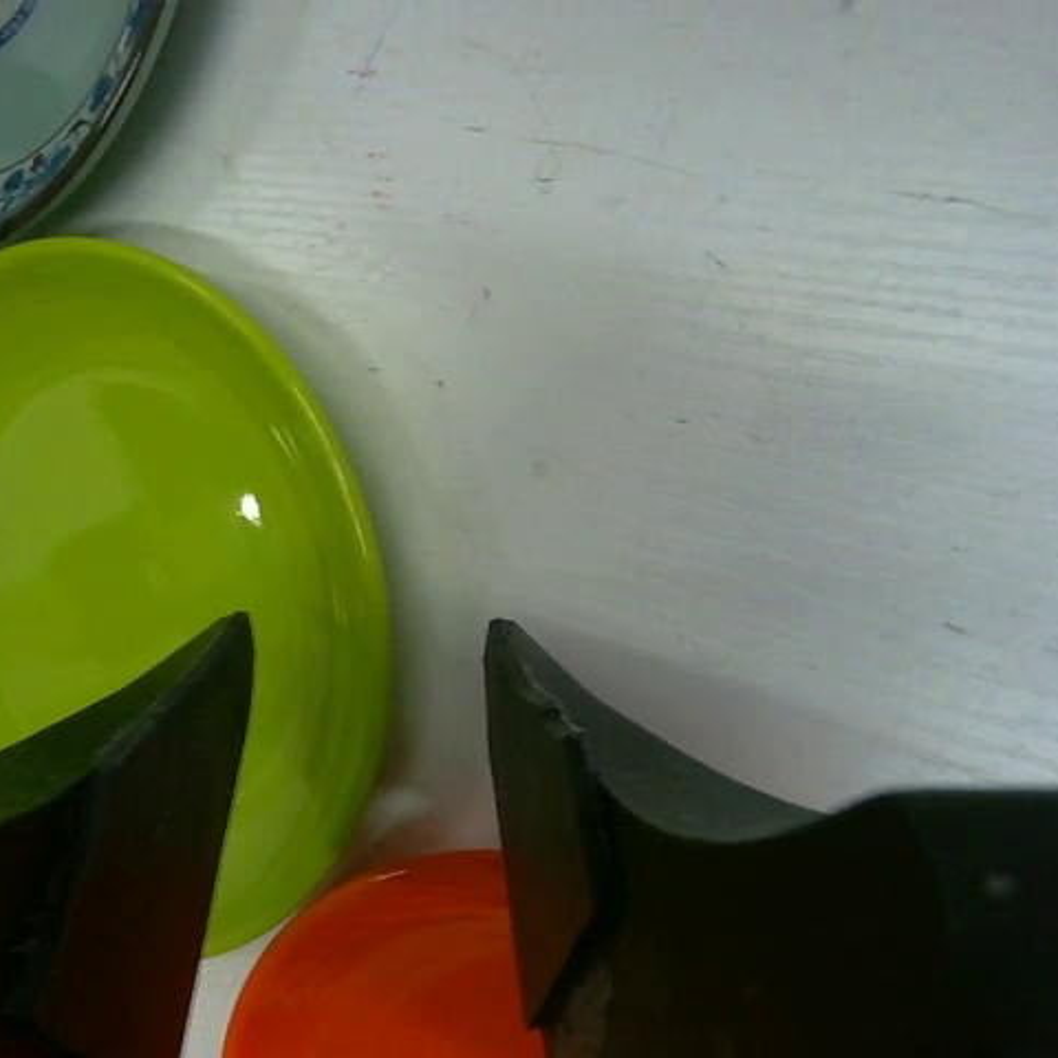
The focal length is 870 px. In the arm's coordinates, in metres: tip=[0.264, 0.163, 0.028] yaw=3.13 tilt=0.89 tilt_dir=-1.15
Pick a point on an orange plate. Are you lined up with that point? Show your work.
Orange plate: at (380, 959)
Where the gripper would land if it went straight down: (373, 636)
Error right in the picture ≈ 0.002 m
Error up in the picture ≈ -0.059 m
Picture right, in the arm's axes = (cos(yaw), sin(yaw)) = (cos(3.13), sin(3.13)) = (-1.000, 0.012)
Picture up, in the arm's axes = (-sin(yaw), cos(yaw)) = (-0.012, -1.000)
Move = error right * picture right + error up * picture up = 0.002 * (-1.000, 0.012) + (-0.059) * (-0.012, -1.000) = (-0.001, 0.059) m
Goal = tip + move = (0.264, 0.163) + (-0.001, 0.059) = (0.263, 0.222) m
Distance to move = sqrt((-0.001)^2 + 0.059^2) = 0.059 m
Lined up (within 0.02 m)? 0.059 >= 0.02, so no
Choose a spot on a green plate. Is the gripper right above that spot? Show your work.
Green plate: at (98, 560)
Where the gripper would land if it went straight down: (373, 636)
Error right in the picture ≈ -0.072 m
Error up in the picture ≈ 0.008 m
Picture right, in the arm's axes = (cos(yaw), sin(yaw)) = (cos(3.13), sin(3.13)) = (-1.000, 0.012)
Picture up, in the arm's axes = (-sin(yaw), cos(yaw)) = (-0.012, -1.000)
Move = error right * picture right + error up * picture up = -0.072 * (-1.000, 0.012) + 0.008 * (-0.012, -1.000) = (0.072, -0.009) m
Goal = tip + move = (0.264, 0.163) + (0.072, -0.009) = (0.336, 0.154) m
Distance to move = sqrt(0.072^2 + (-0.009)^2) = 0.073 m
Lined up (within 0.02 m)? 0.073 >= 0.02, so no
